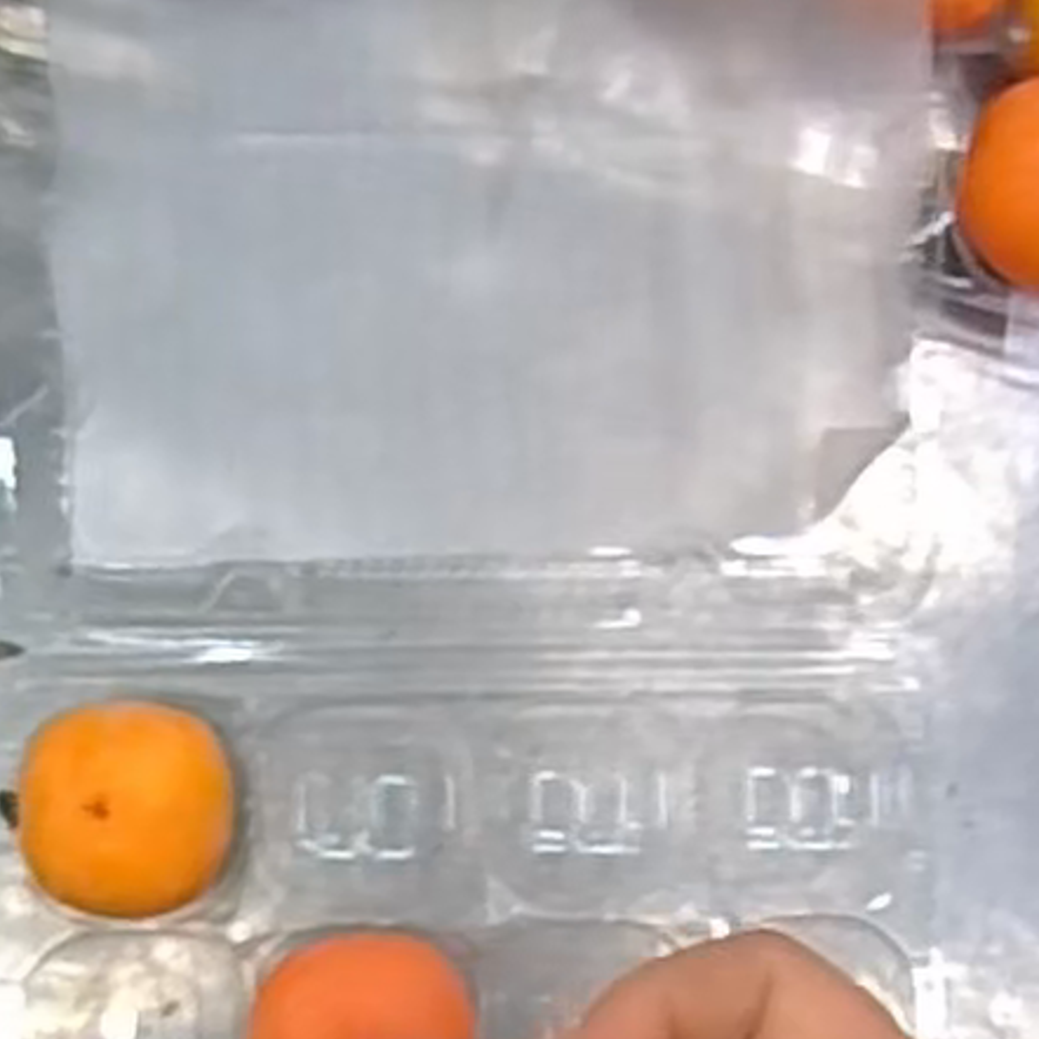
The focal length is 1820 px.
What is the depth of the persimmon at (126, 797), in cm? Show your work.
Edges: (13, 812), (239, 812)
Real span ≈ 5.4 cm
Span in the image = 239 - 13 = 226 px
Distance from the camera = focal length * real span / span in the image = 1820 * 5.4 / 226 = 43.5 cm
